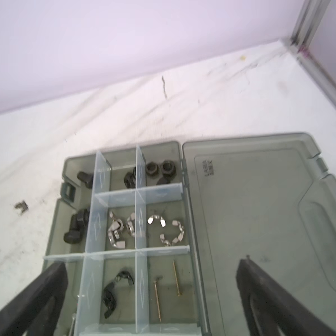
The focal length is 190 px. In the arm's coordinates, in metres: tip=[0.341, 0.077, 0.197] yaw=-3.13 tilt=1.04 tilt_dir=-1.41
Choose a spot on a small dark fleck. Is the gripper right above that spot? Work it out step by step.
Small dark fleck: at (21, 206)
Spot straight below the gripper: (181, 280)
Gap right in the picture ≈ -0.291 m
Gap up in the picture ≈ 0.116 m
Picture right, in the arm's axes = (cos(yaw), sin(yaw)) = (cos(-3.13), sin(-3.13)) = (-1.000, -0.012)
Picture up, in the arm's axes = (-sin(yaw), cos(yaw)) = (0.012, -1.000)
Move = gap right * picture right + gap up * picture up = -0.291 * (-1.000, -0.012) + 0.116 * (0.012, -1.000) = (0.292, -0.113) m
Goal = tip + move = (0.341, 0.077) + (0.292, -0.113) = (0.633, -0.036) m
Distance to move = sqrt(0.292^2 + (-0.113)^2) = 0.313 m
Lined up (within 0.02 m)? 0.313 >= 0.02, so no
